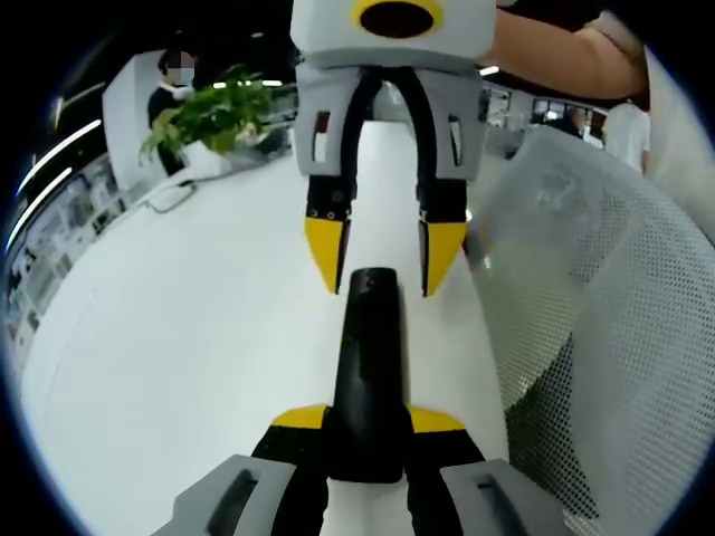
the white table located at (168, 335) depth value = 0.16 m
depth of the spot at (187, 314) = 0.18 m
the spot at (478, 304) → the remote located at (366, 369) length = 0.11 m
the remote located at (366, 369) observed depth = 0.13 m
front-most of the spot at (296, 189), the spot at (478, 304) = the spot at (478, 304)
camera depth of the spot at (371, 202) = 0.31 m
